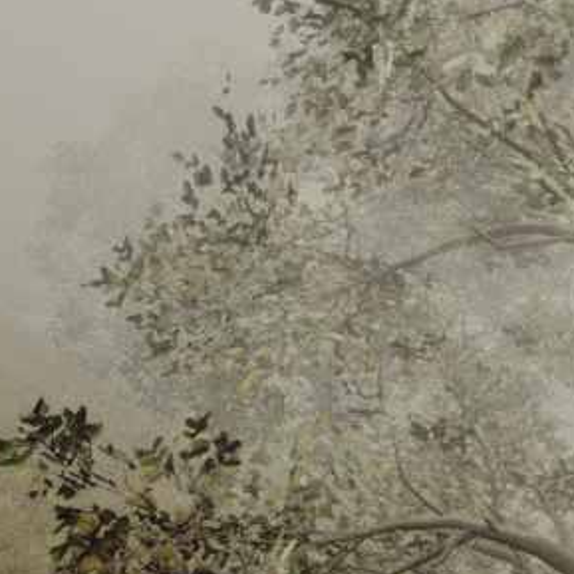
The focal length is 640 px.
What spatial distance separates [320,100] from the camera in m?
7.23

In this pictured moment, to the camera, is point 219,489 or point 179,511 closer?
point 179,511

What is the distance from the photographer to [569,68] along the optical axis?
8.71 metres

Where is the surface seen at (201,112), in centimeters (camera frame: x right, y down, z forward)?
(-397, -831, 2875)

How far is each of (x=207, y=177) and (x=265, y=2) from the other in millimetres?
1650

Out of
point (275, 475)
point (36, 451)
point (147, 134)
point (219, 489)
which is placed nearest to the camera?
point (219, 489)

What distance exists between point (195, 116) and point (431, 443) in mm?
24398

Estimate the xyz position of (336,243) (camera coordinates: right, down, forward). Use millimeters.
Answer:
(603, -586, 7659)

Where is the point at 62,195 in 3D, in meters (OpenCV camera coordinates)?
(-10.34, -4.43, 29.22)

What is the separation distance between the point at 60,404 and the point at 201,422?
18.2 meters

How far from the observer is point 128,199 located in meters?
34.4

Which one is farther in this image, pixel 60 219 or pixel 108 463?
pixel 60 219

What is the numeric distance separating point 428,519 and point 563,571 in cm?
125

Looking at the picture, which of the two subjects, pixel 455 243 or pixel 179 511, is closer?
pixel 179 511

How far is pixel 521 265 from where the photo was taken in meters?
10.2

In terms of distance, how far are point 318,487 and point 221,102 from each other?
2500 centimetres

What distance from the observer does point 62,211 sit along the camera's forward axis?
2954cm

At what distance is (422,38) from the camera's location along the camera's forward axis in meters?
3.79

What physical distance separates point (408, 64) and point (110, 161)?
2877 centimetres

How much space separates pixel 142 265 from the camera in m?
7.60

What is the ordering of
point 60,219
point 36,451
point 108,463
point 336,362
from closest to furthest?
1. point 336,362
2. point 36,451
3. point 108,463
4. point 60,219

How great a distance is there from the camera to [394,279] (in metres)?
8.91
